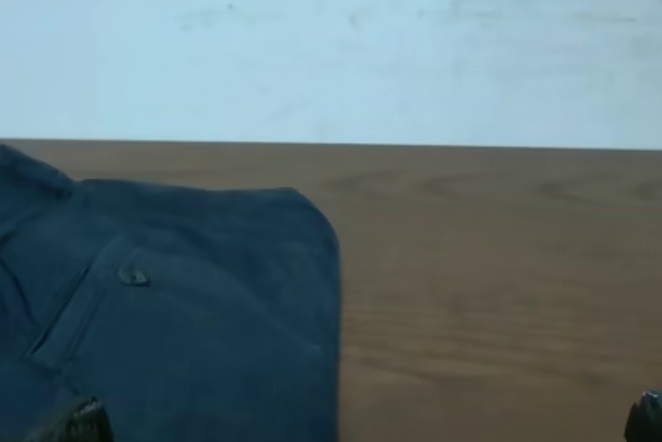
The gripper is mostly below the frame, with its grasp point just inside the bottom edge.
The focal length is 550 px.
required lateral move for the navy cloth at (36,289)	Left.
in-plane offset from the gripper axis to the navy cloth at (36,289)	15.2 centimetres left, 6.1 centimetres down.
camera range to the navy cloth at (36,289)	24.7 centimetres.
